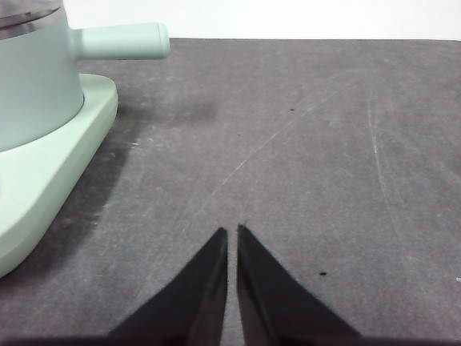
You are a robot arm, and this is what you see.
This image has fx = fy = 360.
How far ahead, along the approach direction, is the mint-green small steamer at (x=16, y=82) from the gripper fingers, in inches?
6.1
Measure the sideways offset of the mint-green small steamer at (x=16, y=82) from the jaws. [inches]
left: 6.0
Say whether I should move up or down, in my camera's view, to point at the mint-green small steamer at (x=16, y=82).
up
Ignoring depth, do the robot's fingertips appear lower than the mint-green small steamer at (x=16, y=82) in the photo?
yes
